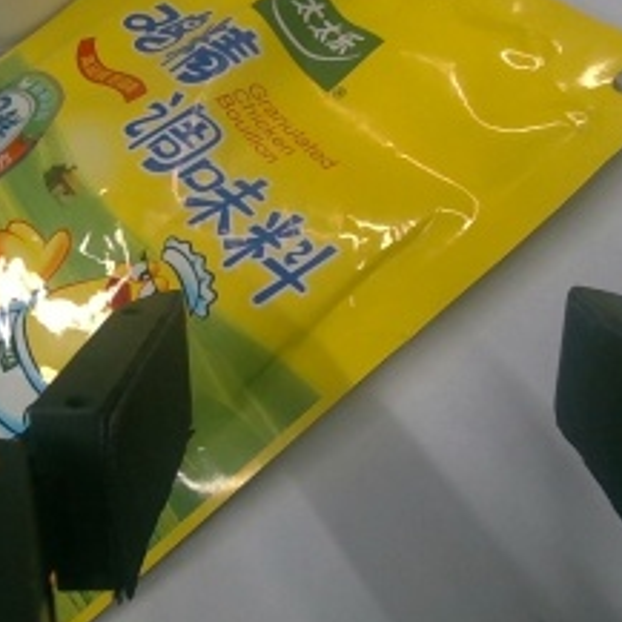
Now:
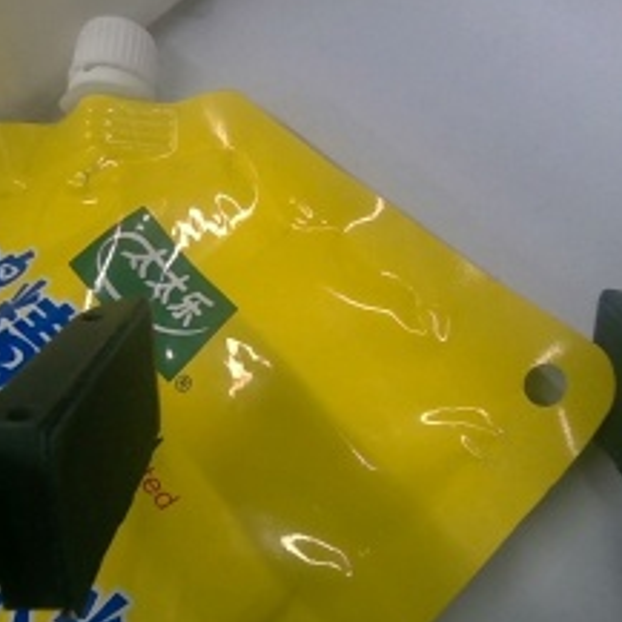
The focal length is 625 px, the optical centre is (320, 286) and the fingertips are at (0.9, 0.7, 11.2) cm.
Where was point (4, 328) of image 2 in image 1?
[200, 46]
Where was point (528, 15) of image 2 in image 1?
out of view
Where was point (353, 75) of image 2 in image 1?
out of view
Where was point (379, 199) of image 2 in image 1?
out of view
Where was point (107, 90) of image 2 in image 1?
out of view
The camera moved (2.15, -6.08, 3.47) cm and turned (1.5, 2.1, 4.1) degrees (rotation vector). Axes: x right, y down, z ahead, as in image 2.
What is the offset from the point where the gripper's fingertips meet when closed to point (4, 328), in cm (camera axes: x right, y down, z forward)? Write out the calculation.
Match in image 1: (200, 46)
Lens distortion: small
Corrected for the turn = (200, 46) rotated by (-1.5, -2.1, -4.1) degrees = (161, 73)
Disparity in y = 73 - 328 = -255 px
Pixels from centre = 73 - 286 = -213 px
Depth = (focal length * move down - pixels from centre * move ahead) / disparity = (625 * (-6.08) - (-213) * 3.47) / (-255) = (-3800 - (-739.11)) / (-255) = -3060.89 / (-255) = 12.0 cm
Right of the camera = (x - centre x) * depth / focal length = (4 - 320) * 12.0 / 625 = -6.1 cm
Down from the camera = (y - centre y) * depth / focal length = (328 - 286) * 12.0 / 625 = 0.8 cm
Offset = (right, down, depth) - fingertips = (-6.1, 0.8, 12.0) - (0.9, 0.7, 11.2) = (-7.0, 0.1, 0.8) cm
Would the fingertips close on that exact spot? no
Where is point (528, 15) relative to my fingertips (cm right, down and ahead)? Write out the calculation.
Match in image 1: out of view, so can't triangulate
Depth by eye ~ 14.4 cm
Right of the camera = (x - centre x) * depth / focal length = (528 - 320) * 14.4 / 625 = 4.8 cm
Down from the camera = (y - centre y) * depth / focal length = (15 - 286) * 14.4 / 625 = -6.2 cm
Offset = (right, down, depth) - fingertips = (4.8, -6.2, 14.4) - (0.9, 0.7, 11.2) = (3.9, -6.9, 3.2) cm
Would the fingertips close on that exact spot? no
